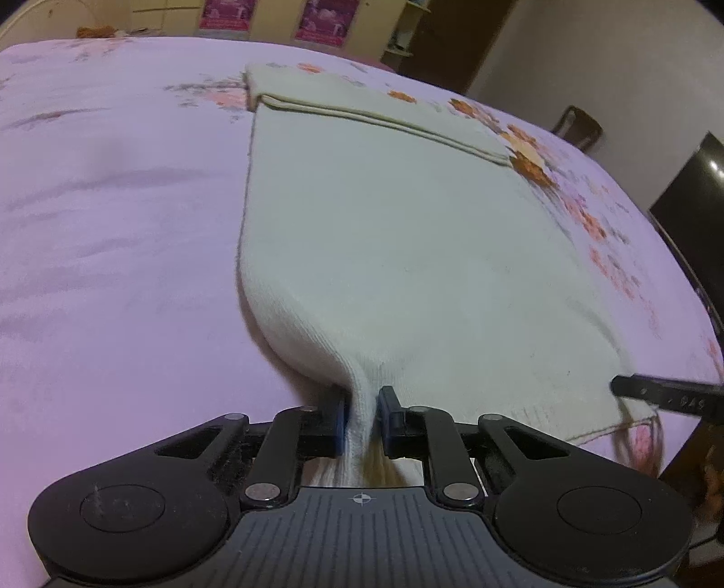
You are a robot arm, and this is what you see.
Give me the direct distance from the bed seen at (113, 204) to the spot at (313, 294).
around 15.6 centimetres
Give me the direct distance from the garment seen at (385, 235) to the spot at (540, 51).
around 342.5 centimetres
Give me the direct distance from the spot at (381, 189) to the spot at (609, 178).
around 101.7 centimetres
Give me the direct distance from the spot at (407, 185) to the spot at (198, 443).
around 28.4 centimetres
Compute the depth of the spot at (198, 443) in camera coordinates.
around 7.9 centimetres
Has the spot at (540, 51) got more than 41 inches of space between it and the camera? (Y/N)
Y
